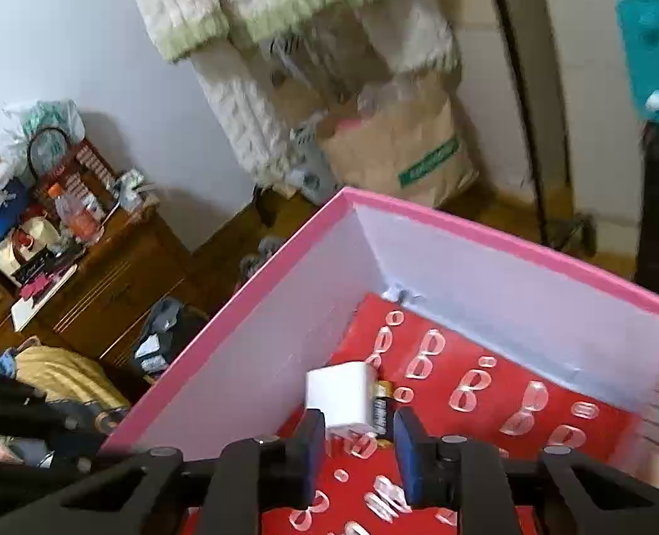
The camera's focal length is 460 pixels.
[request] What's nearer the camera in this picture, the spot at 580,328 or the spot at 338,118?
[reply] the spot at 580,328
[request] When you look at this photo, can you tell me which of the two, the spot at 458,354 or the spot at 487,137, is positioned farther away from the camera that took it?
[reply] the spot at 487,137
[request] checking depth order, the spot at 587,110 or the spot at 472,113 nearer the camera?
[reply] the spot at 587,110
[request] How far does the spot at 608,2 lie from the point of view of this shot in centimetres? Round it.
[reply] 63 cm
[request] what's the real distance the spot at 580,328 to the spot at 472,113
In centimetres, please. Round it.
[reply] 113 cm
